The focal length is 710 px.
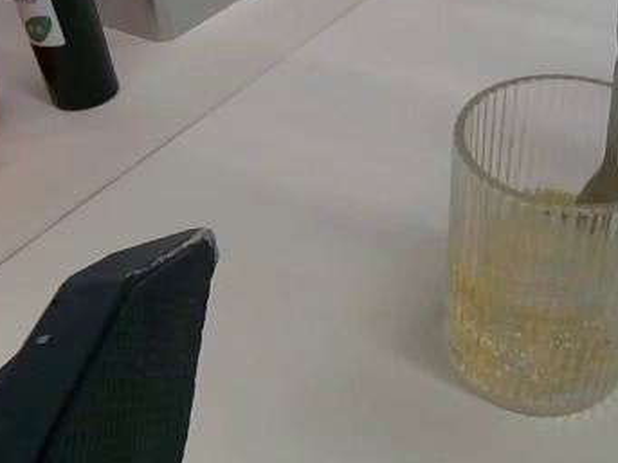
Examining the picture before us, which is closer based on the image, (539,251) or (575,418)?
(539,251)

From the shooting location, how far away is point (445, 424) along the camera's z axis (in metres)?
0.243

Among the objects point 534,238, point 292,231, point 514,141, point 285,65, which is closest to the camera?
point 534,238

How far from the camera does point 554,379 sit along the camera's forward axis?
8.98 inches

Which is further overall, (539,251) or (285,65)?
(285,65)

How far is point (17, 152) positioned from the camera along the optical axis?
38.8 cm

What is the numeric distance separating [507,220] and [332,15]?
0.315 m

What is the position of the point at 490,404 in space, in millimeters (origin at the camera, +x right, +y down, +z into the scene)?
(63, 60, 246)

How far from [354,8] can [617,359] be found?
1.046ft

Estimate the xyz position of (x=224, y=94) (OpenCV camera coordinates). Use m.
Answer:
(-0.048, -0.079, 0.410)

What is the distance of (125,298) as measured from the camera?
0.076 meters

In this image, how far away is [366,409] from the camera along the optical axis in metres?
0.250

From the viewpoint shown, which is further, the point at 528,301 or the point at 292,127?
the point at 292,127

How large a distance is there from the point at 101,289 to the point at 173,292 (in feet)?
0.040

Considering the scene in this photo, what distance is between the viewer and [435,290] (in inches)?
11.18

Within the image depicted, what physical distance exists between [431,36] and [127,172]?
0.204 metres

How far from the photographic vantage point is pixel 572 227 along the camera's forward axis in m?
0.181

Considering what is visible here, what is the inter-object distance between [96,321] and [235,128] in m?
0.319

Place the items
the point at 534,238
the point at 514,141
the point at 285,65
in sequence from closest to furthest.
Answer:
the point at 534,238, the point at 514,141, the point at 285,65

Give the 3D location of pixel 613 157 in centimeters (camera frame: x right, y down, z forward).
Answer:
(10.0, -2.4, 22.2)

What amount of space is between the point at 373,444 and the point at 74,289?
18.2 centimetres

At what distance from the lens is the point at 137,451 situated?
0.248 feet

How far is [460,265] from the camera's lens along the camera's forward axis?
0.730 ft
